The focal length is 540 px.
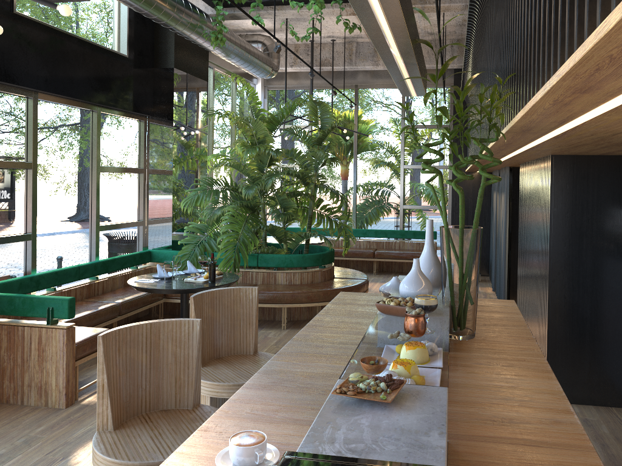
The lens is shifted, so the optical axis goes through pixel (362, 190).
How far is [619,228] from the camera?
431 cm

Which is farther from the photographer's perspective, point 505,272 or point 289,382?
point 505,272

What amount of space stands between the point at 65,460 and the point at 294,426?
8.71 feet

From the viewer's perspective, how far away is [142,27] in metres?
6.95

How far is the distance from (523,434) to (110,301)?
17.3 feet

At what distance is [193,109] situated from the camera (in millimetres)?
7741

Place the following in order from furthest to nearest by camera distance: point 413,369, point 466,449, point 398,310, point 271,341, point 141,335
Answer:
point 271,341 → point 141,335 → point 398,310 → point 413,369 → point 466,449

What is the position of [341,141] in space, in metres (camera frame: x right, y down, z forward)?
(-0.44, -1.00, 11.16)

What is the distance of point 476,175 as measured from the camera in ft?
34.4

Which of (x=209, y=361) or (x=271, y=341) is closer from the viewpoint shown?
(x=209, y=361)

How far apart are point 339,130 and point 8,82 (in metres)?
6.86

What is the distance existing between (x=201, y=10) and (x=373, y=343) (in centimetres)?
636

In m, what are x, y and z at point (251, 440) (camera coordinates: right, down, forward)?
(-0.28, 0.63, 1.35)

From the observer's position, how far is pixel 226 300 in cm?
327

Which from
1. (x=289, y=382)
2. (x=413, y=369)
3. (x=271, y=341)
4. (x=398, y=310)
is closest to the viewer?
(x=413, y=369)

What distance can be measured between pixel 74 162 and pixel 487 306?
4.90 metres

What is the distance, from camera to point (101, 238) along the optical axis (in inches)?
253

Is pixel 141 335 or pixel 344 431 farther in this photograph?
pixel 141 335

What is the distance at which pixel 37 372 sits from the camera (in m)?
4.18

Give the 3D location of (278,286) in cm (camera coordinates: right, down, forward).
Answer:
(-104, 120, 669)

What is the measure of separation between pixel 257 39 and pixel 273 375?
27.1ft

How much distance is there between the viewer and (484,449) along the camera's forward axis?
1.47 meters

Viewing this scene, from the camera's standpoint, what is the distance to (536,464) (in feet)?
4.56
